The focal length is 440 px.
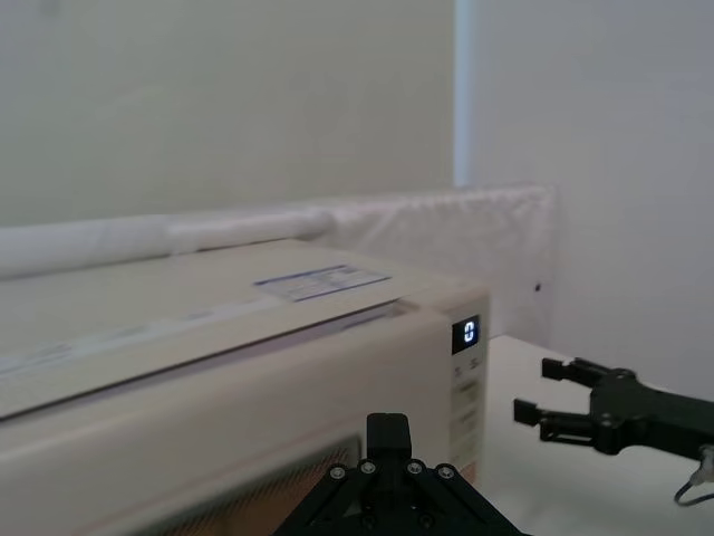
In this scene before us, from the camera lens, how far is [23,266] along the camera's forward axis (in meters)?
0.374

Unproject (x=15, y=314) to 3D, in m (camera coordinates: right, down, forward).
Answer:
(-0.221, 0.029, 0.279)

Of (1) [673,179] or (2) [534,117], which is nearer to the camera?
(1) [673,179]

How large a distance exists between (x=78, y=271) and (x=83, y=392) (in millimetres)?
259

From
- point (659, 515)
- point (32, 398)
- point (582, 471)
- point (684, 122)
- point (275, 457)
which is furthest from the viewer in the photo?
point (684, 122)

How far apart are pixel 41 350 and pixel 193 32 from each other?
0.468 meters

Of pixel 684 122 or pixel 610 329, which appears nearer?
pixel 684 122

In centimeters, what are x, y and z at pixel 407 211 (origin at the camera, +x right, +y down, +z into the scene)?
(6.9, -8.4, 65.4)

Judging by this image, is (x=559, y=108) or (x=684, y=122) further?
(x=559, y=108)

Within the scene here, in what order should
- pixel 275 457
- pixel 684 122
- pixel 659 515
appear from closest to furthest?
pixel 275 457 < pixel 659 515 < pixel 684 122

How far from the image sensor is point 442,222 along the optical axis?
2.327ft

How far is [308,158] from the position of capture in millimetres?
700

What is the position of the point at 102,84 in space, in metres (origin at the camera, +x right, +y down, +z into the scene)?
(-0.289, -0.205, 0.489)

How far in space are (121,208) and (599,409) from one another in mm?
534

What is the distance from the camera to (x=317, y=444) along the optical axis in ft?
0.795

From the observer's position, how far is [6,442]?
0.151 metres

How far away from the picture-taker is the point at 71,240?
1.306 ft

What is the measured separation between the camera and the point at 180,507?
193 millimetres

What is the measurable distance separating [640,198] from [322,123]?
577 millimetres

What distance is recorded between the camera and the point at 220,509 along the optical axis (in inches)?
8.16

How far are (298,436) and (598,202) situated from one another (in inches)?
31.59

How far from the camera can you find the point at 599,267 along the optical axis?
85.6 cm

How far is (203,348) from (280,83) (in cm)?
52.4
